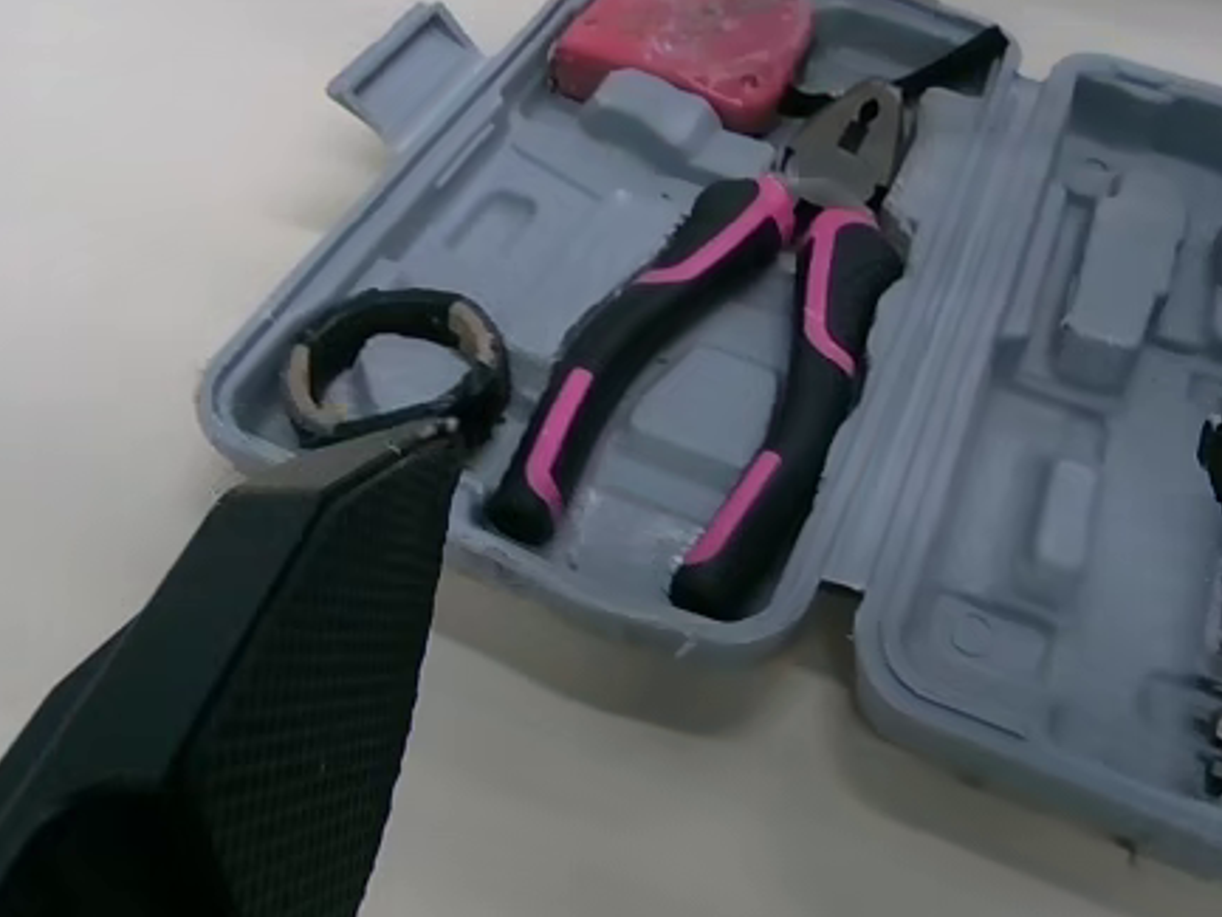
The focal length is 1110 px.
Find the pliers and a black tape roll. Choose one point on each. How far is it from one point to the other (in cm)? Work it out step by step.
Pliers: at (839, 173), depth ~ 26.5 cm
Black tape roll: at (419, 314), depth ~ 22.6 cm
Gap across the image ~ 9.5 cm
Depth gap = 26.5 - 22.6 = 3.9 cm
Distance = sqrt(gap across the image**2 + depth gap**2) = sqrt(9.5**2 + 3.9**2) = 10.3 cm
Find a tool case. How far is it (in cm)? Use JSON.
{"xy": [1102, 215], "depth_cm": 26.1}
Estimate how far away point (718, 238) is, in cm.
23.9
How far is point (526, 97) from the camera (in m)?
0.28
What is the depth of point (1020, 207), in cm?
25.7
